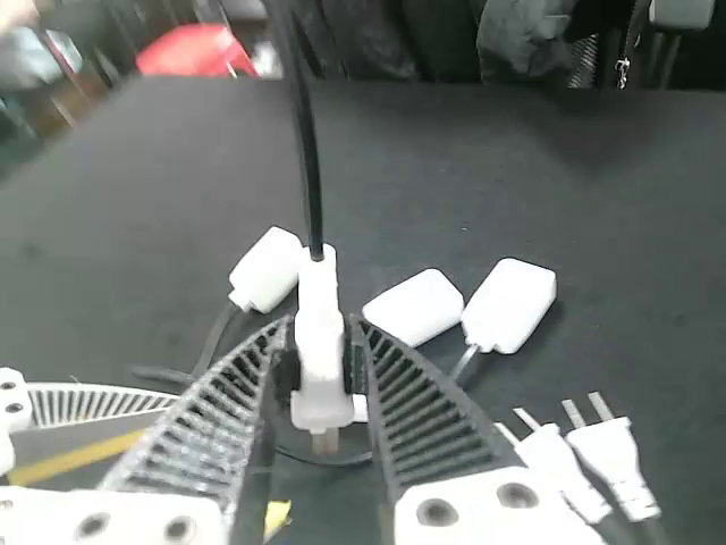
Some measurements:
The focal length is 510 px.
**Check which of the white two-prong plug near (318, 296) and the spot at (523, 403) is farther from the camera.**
spot at (523, 403)

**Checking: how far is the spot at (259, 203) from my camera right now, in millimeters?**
431

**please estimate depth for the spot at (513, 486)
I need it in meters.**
0.08

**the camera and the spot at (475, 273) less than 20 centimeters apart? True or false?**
false

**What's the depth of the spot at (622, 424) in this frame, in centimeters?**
22

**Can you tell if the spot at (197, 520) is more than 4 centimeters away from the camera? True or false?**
true

